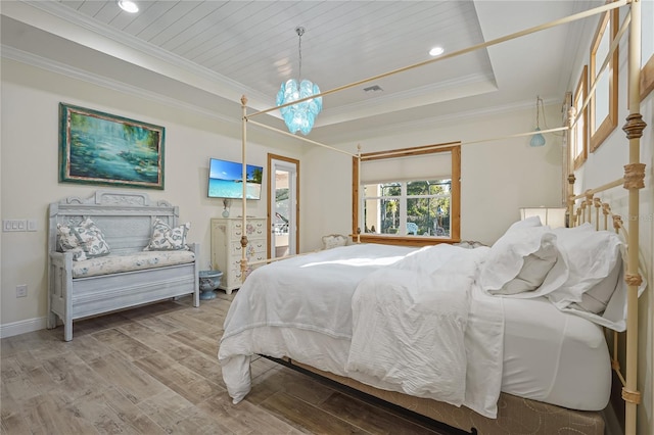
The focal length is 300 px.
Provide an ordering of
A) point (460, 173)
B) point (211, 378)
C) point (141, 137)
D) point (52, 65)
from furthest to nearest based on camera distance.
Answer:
point (460, 173)
point (141, 137)
point (52, 65)
point (211, 378)

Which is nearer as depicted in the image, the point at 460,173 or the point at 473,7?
the point at 473,7

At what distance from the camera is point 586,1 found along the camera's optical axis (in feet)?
6.85

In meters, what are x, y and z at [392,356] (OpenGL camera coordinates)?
(0.31, -0.65, -1.39)

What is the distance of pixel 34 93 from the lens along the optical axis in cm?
299

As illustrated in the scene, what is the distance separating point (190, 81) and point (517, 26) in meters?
3.43

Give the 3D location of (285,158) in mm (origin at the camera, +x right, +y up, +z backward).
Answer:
(-815, 1158, -5848)

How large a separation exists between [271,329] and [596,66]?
295 cm

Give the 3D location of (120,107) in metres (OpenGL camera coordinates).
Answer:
(-2.51, 1.33, -3.60)

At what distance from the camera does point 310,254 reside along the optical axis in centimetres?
271

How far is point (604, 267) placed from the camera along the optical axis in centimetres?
124

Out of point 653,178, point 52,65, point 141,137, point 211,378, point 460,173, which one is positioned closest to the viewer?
point 653,178

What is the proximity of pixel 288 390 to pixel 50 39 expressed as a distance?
3.58m

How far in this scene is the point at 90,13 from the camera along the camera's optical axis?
8.72ft

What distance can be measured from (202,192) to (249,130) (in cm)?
141

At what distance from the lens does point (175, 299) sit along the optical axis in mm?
4066

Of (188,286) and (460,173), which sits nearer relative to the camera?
(188,286)

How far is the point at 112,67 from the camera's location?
316cm

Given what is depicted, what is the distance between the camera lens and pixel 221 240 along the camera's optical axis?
14.4 ft

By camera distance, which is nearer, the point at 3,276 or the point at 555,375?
the point at 555,375

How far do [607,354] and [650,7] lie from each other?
1446 millimetres

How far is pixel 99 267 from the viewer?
9.57 ft

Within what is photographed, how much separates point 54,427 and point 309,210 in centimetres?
484
